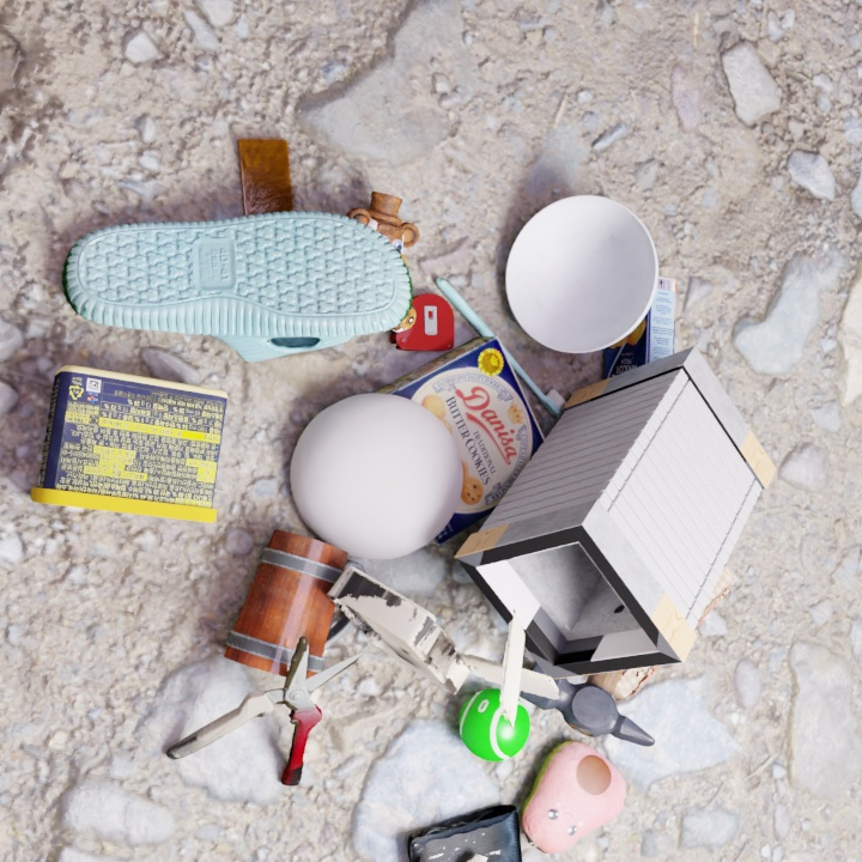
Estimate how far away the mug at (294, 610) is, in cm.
93.0
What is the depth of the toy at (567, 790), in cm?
105.4
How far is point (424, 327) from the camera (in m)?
0.989
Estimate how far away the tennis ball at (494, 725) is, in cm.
100.9
